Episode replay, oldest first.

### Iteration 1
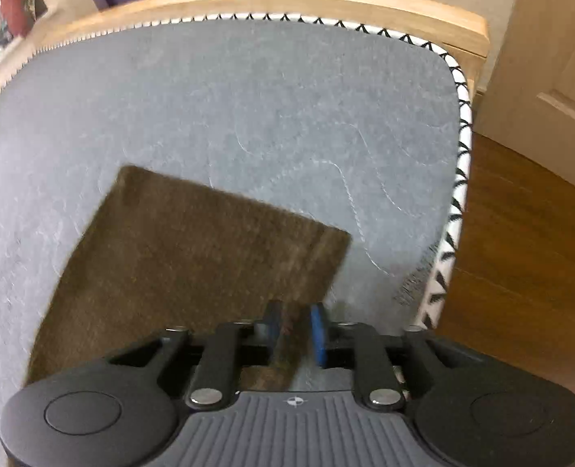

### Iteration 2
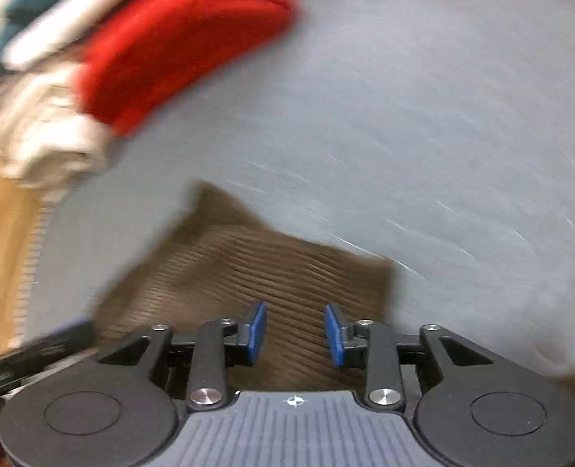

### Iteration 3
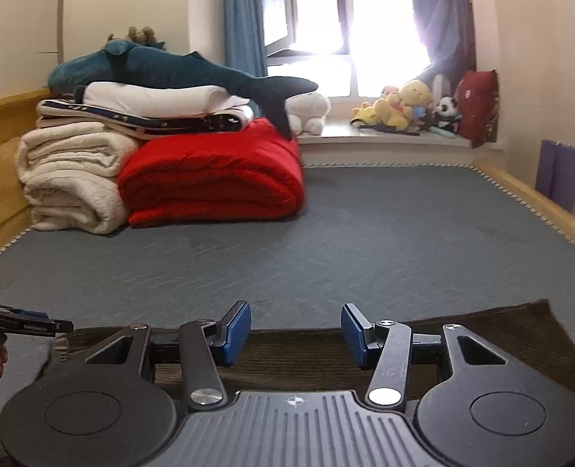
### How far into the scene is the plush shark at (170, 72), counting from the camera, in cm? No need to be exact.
Approx. 88 cm

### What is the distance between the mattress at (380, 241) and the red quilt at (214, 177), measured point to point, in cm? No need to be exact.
Approx. 47 cm

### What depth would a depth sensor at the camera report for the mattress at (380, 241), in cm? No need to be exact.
Approx. 72 cm

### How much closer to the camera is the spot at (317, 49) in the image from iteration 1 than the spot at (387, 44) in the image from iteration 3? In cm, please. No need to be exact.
141 cm

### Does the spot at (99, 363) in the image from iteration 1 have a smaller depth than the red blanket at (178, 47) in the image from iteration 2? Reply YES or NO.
YES

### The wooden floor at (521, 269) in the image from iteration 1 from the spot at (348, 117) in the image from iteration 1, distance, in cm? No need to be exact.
Approx. 84 cm

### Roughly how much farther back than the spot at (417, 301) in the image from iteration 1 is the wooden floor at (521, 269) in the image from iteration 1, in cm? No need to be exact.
Approx. 54 cm

